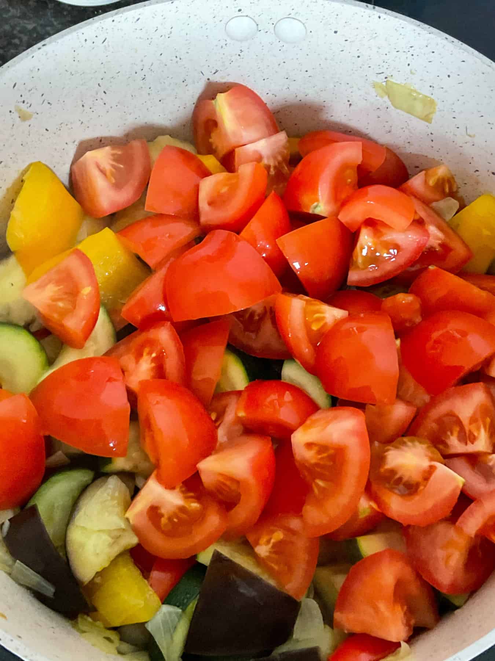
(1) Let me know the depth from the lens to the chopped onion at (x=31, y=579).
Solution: 33.1cm
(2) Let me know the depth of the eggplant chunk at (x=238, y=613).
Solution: 32.2cm
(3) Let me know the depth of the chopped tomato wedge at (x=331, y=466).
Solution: 33.4cm
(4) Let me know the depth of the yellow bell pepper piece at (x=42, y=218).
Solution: 37.7cm
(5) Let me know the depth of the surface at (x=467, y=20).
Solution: 45.1cm
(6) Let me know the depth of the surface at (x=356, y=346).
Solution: 34.7cm
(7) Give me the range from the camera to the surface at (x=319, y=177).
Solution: 37.8cm
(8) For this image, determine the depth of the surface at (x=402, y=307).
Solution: 36.4cm
